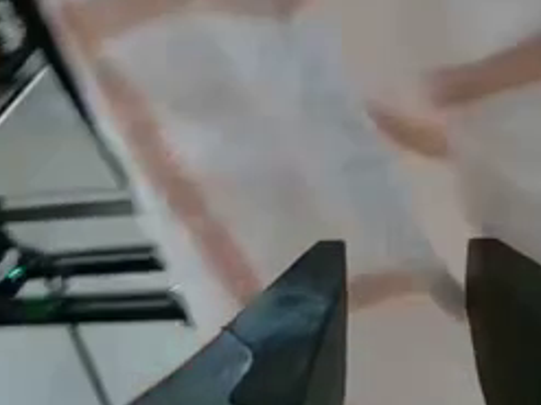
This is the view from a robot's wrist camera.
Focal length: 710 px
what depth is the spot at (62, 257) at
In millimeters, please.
674 millimeters.

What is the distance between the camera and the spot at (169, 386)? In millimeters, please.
65 millimeters.

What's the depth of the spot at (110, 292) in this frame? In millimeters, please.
626 millimeters.

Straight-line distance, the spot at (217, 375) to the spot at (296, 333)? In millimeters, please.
11 millimeters.

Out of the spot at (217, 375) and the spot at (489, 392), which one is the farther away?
The spot at (489, 392).

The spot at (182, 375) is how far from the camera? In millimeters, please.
67 millimeters.

